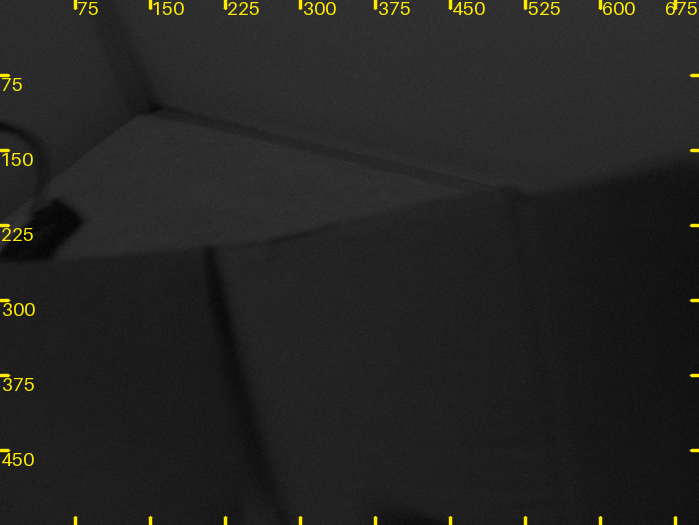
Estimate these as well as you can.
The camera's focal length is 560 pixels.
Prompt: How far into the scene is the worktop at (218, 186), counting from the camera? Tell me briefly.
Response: Depth: 27.6 in.

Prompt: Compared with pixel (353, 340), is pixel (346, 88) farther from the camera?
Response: yes

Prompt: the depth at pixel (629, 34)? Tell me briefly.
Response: Around 17.7 in.

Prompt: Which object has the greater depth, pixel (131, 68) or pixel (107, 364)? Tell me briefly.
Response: Farther: pixel (131, 68)

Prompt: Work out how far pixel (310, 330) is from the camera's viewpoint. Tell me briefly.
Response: About 4.2 in.

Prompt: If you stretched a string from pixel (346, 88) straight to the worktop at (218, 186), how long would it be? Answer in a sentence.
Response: They're about 8.1 in apart.

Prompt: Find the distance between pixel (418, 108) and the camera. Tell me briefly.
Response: Roughly 25.2 in.

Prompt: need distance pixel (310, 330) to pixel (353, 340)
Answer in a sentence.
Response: It comes to 0.4 in.

